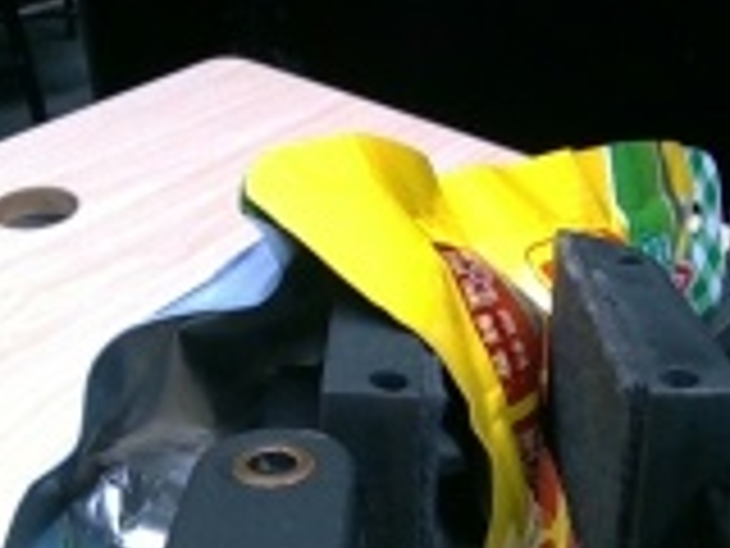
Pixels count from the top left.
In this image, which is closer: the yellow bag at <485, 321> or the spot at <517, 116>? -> the yellow bag at <485, 321>
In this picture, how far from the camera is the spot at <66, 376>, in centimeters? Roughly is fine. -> 46 centimeters
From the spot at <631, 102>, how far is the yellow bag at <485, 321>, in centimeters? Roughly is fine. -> 115 centimeters
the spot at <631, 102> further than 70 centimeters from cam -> yes
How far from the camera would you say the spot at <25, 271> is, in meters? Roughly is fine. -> 0.53 meters
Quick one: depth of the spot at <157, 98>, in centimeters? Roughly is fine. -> 72 centimeters
